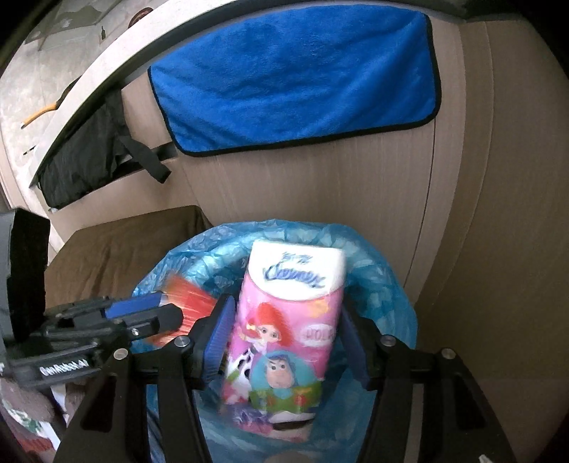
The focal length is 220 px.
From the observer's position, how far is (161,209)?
0.377 meters

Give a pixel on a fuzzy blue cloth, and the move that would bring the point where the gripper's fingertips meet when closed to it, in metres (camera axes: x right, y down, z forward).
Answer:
[295, 75], offset (0.013, -0.216, 0.059)

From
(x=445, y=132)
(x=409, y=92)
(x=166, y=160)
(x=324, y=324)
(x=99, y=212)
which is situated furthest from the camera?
(x=99, y=212)

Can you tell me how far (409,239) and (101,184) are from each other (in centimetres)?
63.7

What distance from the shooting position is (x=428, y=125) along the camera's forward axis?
0.200m

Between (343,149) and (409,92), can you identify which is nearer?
(409,92)

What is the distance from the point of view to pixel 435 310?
32.7cm

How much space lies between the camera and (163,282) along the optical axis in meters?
0.221

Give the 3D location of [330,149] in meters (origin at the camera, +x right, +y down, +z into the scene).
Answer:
(0.060, -0.115, 0.254)

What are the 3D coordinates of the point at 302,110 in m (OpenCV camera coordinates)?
(0.021, -0.147, 0.215)

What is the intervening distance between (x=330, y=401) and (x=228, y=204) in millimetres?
305

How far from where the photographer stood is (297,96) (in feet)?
0.671

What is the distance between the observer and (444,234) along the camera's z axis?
0.296 metres

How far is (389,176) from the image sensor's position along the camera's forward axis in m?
0.261

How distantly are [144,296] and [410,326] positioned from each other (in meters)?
0.202

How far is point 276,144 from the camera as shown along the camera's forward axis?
24.9cm

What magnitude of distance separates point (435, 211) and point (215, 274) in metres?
0.326

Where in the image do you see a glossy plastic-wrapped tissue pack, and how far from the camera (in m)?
(288, 328), 0.094 m

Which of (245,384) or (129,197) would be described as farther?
(129,197)
